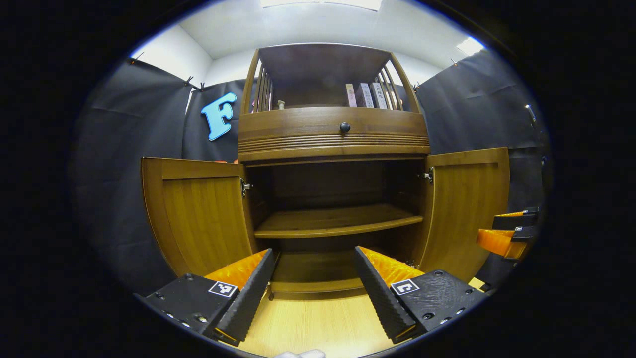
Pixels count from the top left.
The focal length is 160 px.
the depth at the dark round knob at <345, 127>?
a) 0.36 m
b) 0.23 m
a)
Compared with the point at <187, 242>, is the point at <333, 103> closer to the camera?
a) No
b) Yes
a)
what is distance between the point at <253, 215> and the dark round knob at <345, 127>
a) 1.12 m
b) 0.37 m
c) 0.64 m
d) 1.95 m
b)
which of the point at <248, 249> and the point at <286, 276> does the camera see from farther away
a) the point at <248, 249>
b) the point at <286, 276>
b)
